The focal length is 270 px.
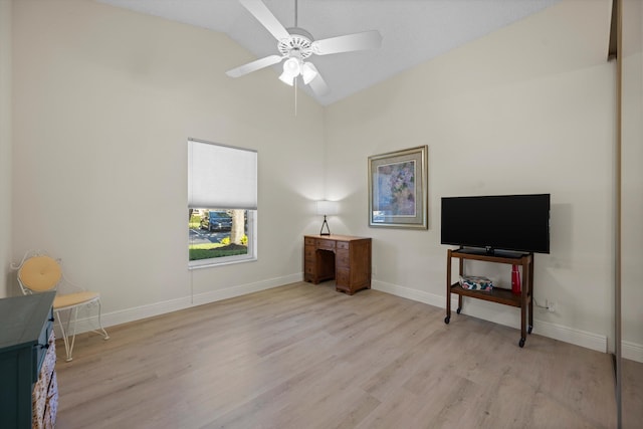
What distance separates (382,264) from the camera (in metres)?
4.06

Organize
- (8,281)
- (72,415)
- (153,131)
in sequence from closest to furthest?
(72,415)
(8,281)
(153,131)

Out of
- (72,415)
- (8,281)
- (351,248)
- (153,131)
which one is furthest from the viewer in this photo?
(351,248)

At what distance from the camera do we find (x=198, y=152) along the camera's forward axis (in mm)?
3518

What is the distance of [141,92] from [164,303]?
2464 mm

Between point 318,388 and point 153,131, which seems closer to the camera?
point 318,388

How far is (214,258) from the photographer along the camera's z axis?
3852mm

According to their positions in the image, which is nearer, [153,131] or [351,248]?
[153,131]

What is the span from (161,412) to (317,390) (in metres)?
0.99

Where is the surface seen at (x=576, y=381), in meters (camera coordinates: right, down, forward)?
(1.85, 1.21, 1.94)

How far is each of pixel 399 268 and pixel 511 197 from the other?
173 centimetres

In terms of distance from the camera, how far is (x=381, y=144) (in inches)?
159

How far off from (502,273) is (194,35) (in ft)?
15.2

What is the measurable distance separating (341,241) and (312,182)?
137 centimetres

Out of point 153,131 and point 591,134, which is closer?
point 591,134

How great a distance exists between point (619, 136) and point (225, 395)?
2.91 m

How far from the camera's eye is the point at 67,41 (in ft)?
8.57

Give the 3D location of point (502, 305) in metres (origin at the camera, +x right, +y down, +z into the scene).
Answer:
(1.96, 0.99, 2.89)

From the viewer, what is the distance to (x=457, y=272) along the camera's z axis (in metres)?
3.23

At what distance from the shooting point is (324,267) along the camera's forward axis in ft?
15.0

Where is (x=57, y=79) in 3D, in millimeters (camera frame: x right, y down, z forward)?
(-2539, -1296, 2570)

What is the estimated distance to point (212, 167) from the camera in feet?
12.0

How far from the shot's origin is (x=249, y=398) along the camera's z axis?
178 centimetres
